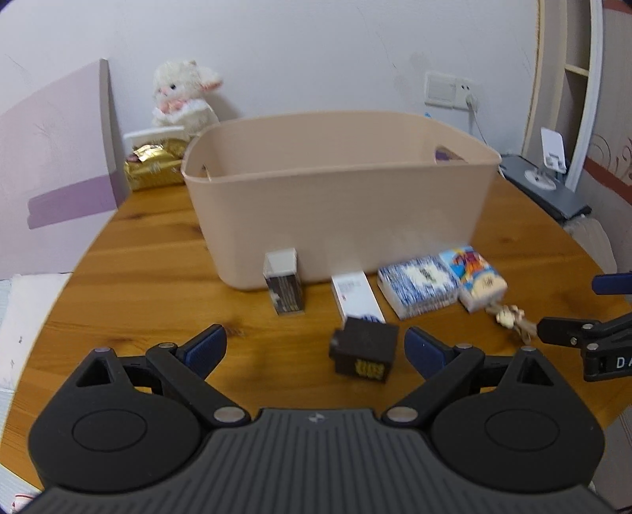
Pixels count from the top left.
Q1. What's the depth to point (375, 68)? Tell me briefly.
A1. 0.604 m.

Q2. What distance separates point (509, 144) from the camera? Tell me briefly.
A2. Somewhere near 0.760 m.

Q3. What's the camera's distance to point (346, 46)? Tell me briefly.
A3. It's about 0.562 m away.

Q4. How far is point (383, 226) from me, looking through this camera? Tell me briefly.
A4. Roughly 0.241 m.

